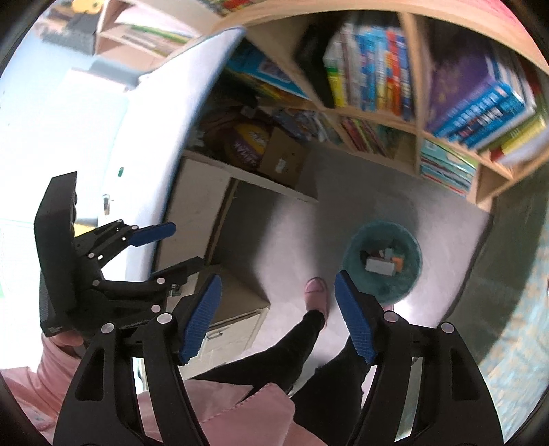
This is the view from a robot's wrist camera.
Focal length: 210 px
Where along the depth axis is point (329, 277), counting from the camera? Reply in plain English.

Relative to the camera, point (329, 277) sits at a depth of 0.868 m.

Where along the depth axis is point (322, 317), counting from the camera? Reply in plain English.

Relative to the camera, point (322, 317) sits at a depth of 0.808 m.

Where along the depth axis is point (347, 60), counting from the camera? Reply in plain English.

Relative to the camera, point (347, 60) sits at a depth of 0.297 m.

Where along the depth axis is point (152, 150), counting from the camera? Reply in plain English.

Relative to the camera, point (152, 150) sits at a depth of 0.302 m.

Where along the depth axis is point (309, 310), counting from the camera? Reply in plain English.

Relative to the camera, point (309, 310) sits at a depth of 0.829 m.

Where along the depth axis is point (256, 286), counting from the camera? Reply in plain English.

Relative to the camera, point (256, 286) sits at a depth of 1.070 m.

